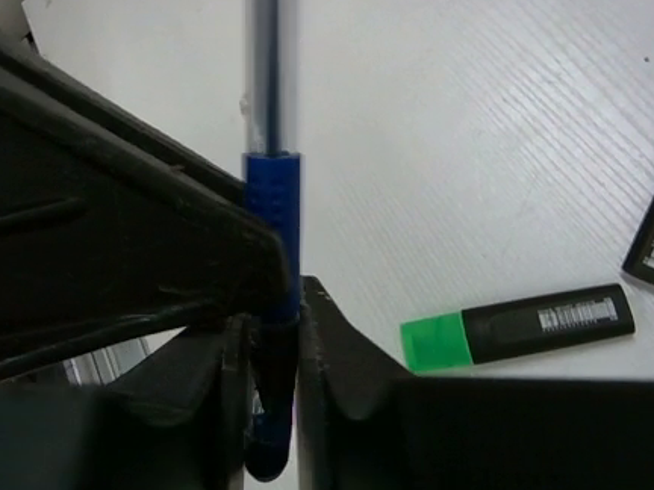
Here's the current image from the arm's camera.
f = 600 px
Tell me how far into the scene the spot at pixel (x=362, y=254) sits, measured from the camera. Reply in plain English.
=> The spot at pixel (x=362, y=254) lies at roughly 34.9 centimeters from the camera.
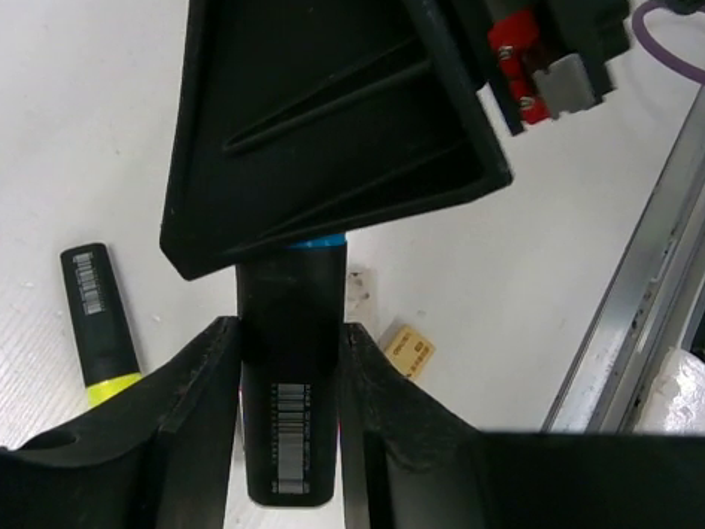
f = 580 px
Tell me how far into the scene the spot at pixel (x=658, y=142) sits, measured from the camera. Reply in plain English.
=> The spot at pixel (x=658, y=142) lies at roughly 40.3 centimeters from the camera.
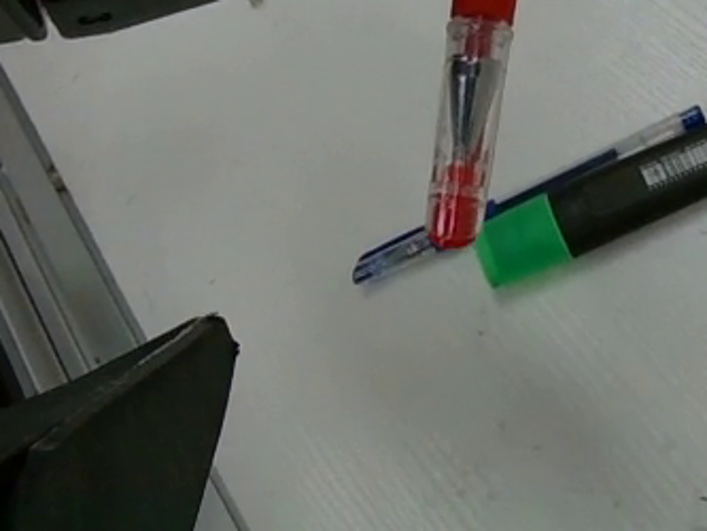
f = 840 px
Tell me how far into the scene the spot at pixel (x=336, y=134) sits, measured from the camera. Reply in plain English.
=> The spot at pixel (x=336, y=134) lies at roughly 37.4 centimeters from the camera.
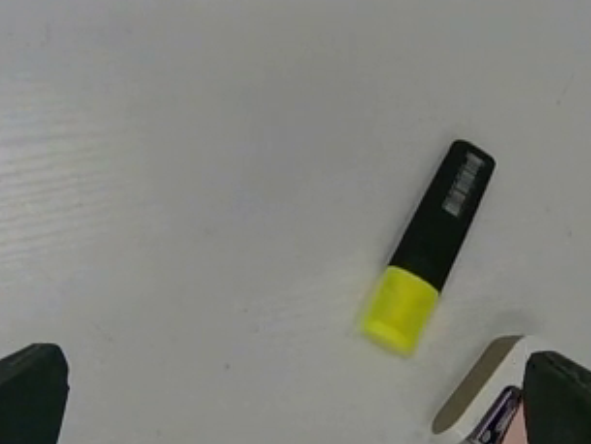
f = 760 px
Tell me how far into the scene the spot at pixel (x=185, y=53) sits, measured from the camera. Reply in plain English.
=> The spot at pixel (x=185, y=53) lies at roughly 35.0 centimeters from the camera.
